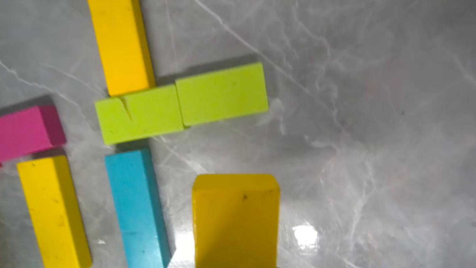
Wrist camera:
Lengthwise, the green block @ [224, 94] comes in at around 5.9 centimeters.
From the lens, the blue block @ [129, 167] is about 16.2 centimeters away.
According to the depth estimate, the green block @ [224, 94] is 15.1 centimeters from the camera.
